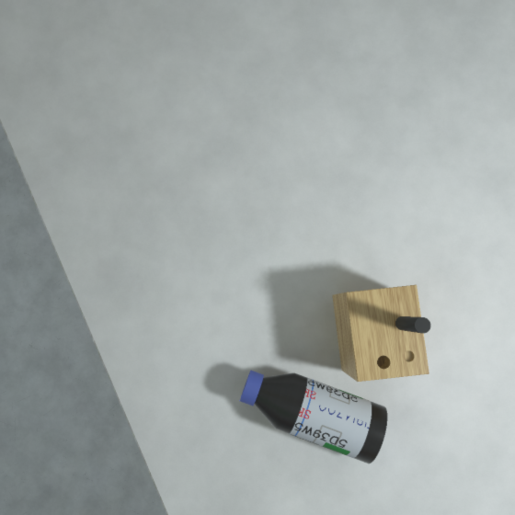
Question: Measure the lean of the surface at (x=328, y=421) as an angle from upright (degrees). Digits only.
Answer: 90

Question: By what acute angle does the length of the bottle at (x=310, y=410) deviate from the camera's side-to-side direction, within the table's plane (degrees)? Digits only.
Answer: 20

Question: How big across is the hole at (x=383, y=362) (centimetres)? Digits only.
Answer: 1.1

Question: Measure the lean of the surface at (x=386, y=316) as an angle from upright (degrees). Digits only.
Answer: 90

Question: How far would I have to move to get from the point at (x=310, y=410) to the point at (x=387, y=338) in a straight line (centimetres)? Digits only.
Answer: 9.3

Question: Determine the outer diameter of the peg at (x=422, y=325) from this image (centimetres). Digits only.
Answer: 1.2

